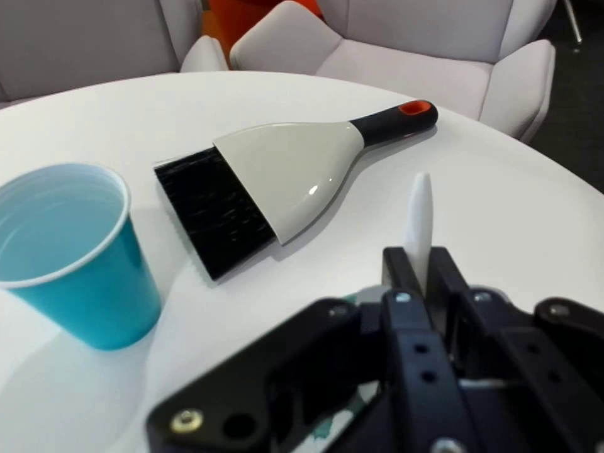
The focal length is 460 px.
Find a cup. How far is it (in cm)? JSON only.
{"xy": [48, 246], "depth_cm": 31.9}
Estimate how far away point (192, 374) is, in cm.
33.1
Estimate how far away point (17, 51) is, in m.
1.01
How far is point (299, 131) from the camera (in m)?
0.45
